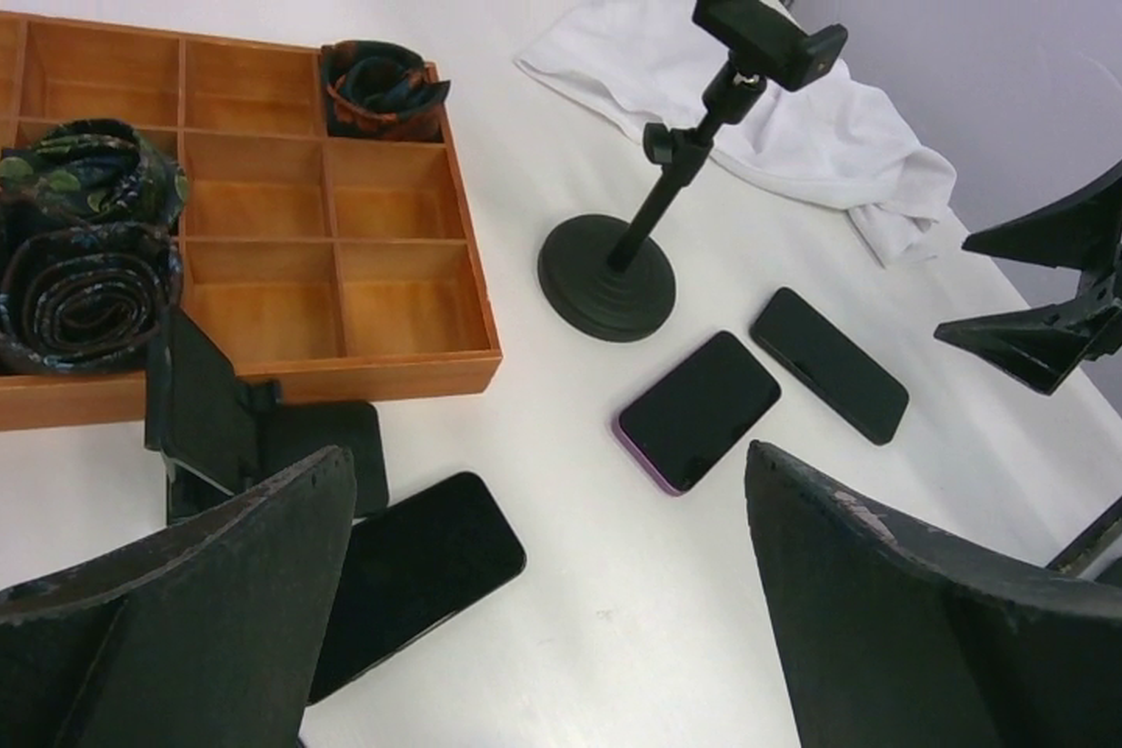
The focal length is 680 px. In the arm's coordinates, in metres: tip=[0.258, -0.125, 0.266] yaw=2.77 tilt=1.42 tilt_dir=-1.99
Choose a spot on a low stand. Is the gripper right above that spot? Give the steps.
Low stand: at (602, 264)
Where the gripper would land: (407, 641)
Gap right in the image ≈ 0.115 m
Gap up in the image ≈ 0.272 m
Image right, in the arm's axes = (cos(yaw), sin(yaw)) = (cos(2.77), sin(2.77)) = (-0.932, 0.363)
Image up, in the arm's axes = (-sin(yaw), cos(yaw)) = (-0.363, -0.932)
Move = gap right × image right + gap up × image up = 0.115 × (-0.932, 0.363) + 0.272 × (-0.363, -0.932) = (-0.206, -0.212) m
New position = tip + move = (0.258, -0.125) + (-0.206, -0.212) = (0.052, -0.337) m
Length of the move = √((-0.206)² + (-0.212)²) = 0.296 m
Lined up (within 0.02 m)? 0.296 ≥ 0.02, so no
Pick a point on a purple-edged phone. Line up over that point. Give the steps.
Purple-edged phone: at (680, 427)
Where the gripper would land: (407, 641)
Gap right in the image ≈ 0.175 m
Gap up in the image ≈ 0.150 m
Image right, in the arm's axes = (cos(yaw), sin(yaw)) = (cos(2.77), sin(2.77)) = (-0.932, 0.363)
Image up, in the arm's axes = (-sin(yaw), cos(yaw)) = (-0.363, -0.932)
Move = gap right × image right + gap up × image up = 0.175 × (-0.932, 0.363) + 0.150 × (-0.363, -0.932) = (-0.218, -0.076) m
New position = tip + move = (0.258, -0.125) + (-0.218, -0.076) = (0.040, -0.201) m
Length of the move = √((-0.218)² + (-0.076)²) = 0.231 m
Lined up to begin with (within 0.02 m)? 0.231 ≥ 0.02, so no
